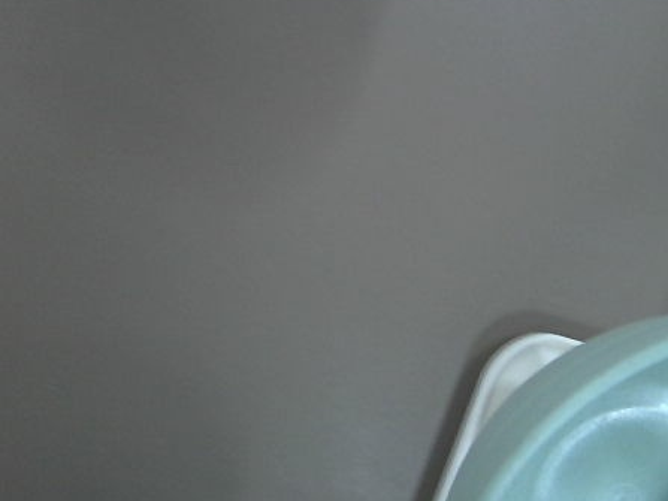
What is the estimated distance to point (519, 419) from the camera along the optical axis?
0.176m

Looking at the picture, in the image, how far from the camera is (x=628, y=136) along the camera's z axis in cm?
36.2

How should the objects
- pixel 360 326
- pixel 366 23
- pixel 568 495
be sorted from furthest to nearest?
pixel 360 326 → pixel 366 23 → pixel 568 495

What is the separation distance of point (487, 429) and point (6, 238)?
21.0 centimetres

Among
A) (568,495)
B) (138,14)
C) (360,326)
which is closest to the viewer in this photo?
(568,495)

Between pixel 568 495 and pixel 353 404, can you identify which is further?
pixel 353 404

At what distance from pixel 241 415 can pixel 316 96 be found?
0.153m

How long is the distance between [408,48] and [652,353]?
7.75 inches

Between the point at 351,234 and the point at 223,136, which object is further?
the point at 351,234

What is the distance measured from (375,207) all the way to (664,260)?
7.05 inches

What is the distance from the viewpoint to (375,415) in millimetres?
355

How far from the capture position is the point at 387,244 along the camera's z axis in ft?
1.107

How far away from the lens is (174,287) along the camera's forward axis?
315mm

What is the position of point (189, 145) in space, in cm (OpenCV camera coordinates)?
(-6.2, -4.5, 30.3)

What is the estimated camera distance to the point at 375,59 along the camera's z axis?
31.7cm

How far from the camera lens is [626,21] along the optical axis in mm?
348

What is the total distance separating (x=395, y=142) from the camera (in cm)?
32.8

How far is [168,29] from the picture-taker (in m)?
0.291

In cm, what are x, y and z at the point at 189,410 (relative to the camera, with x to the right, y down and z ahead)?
(-6.7, 7.4, 32.8)

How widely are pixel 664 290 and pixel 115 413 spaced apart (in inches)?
11.84

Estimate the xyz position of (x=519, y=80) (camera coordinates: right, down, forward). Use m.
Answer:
(0.092, -0.084, 0.338)

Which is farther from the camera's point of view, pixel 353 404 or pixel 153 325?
pixel 353 404

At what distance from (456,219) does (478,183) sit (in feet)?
0.070
